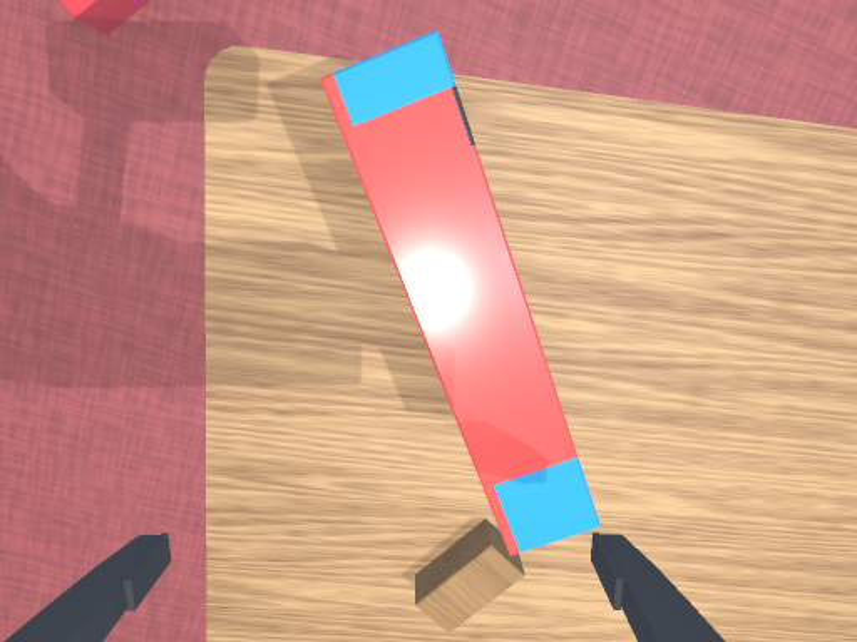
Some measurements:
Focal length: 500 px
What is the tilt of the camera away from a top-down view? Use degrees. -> 16 degrees
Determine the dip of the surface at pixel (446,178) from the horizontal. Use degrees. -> 0 degrees
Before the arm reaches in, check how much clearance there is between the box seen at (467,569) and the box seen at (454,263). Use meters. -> 0.060 metres
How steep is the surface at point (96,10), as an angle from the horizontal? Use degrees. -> 89 degrees
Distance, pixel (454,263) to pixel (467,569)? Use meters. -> 0.187 metres
